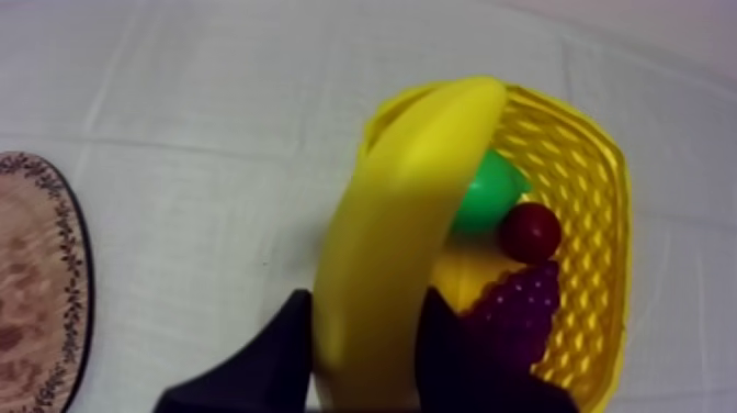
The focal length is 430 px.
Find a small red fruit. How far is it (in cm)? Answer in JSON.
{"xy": [531, 231], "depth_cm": 27.2}
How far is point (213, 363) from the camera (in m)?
0.29
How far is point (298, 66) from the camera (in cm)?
35.4
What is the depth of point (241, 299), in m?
0.30
